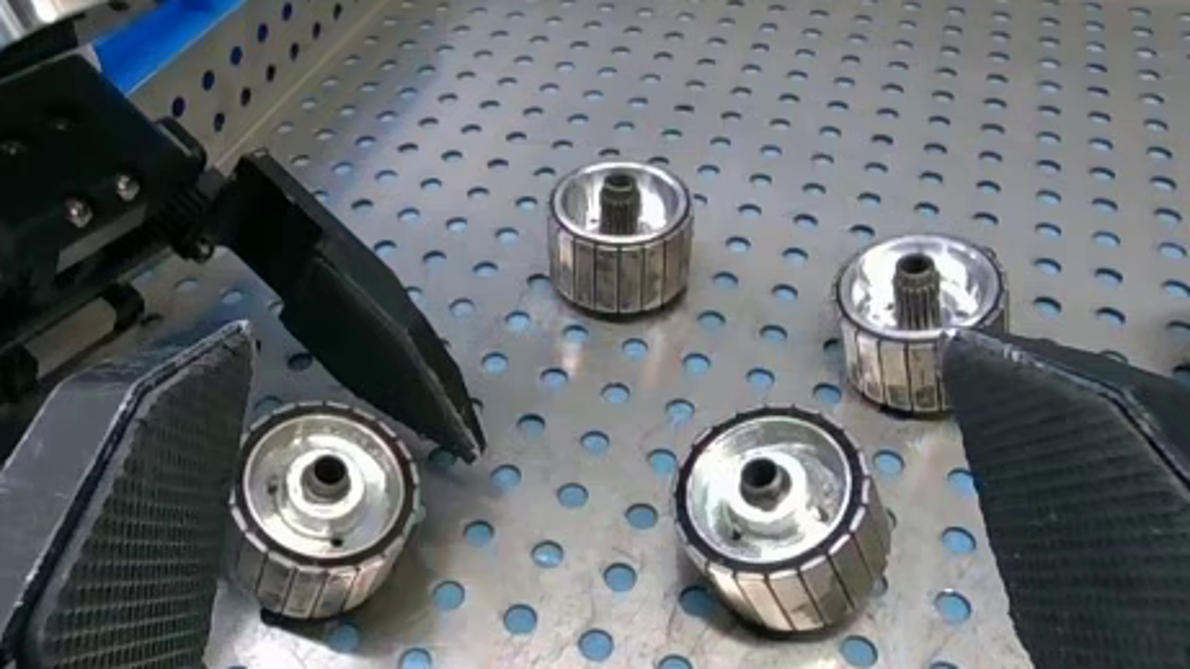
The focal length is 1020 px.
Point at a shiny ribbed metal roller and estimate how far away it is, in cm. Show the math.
Pixel: (323, 502)
Edge pixels: (295, 618), (351, 409)
Size in the image = √((351 - 295)² + (618 - 409)²) = 216 px
Real size ≈ 4.1 cm
Distance from the camera = focal length · real size / size in the image = 1020 · 4.1 / 216 = 19.4 cm
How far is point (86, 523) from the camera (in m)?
0.067
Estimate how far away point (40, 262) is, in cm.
16.1
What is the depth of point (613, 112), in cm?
32.5
